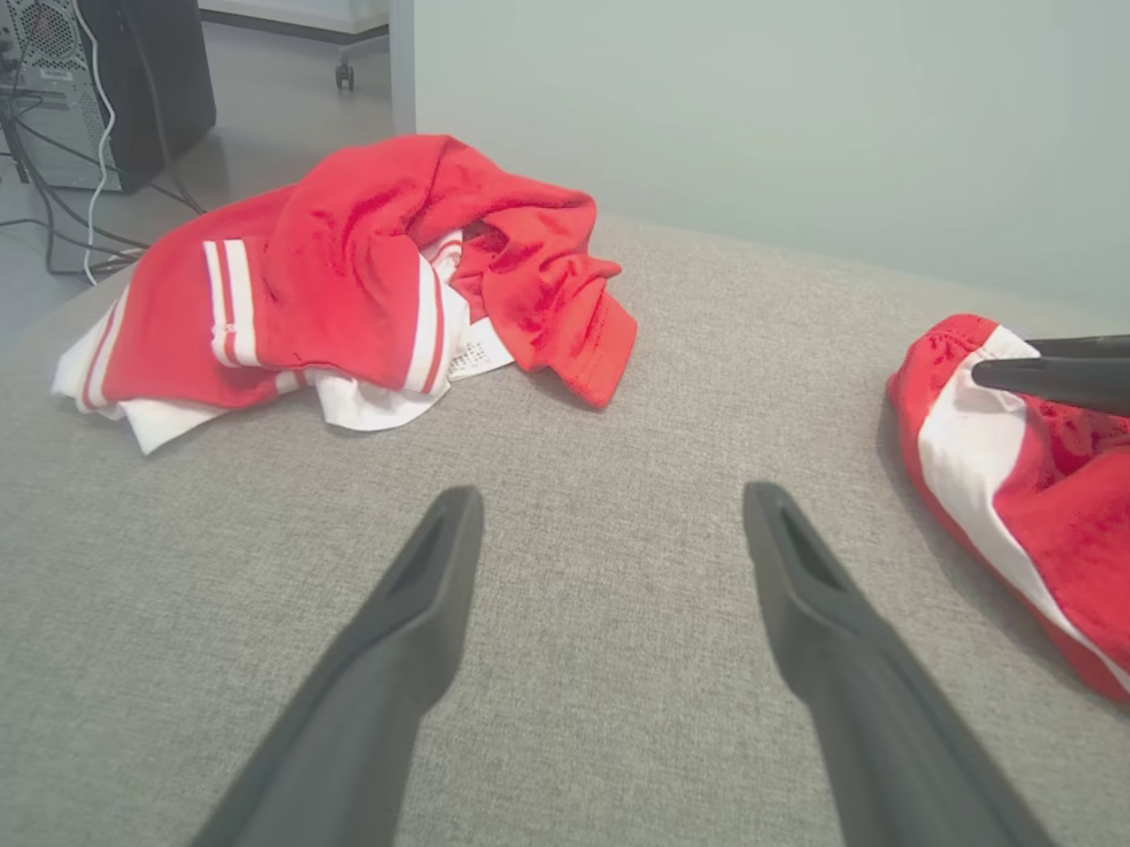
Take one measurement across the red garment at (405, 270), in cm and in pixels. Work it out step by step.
Actual size ≈ 20.7 cm
Edges: (134, 272), (618, 270)
Size in the image = √((618 - 134)² + (272 - 270)²) = 484 px
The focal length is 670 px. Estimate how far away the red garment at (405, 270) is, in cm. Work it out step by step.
Distance from the camera = focal length · actual size / size in the image = 670 · 20.7 / 484 = 28.7 cm
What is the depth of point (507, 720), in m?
0.18
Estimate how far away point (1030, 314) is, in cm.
44.3
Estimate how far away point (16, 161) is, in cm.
113.1
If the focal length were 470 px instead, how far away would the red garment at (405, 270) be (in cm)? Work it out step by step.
Distance from the camera = focal length · actual size / size in the image = 470 · 20.7 / 484 = 20.1 cm
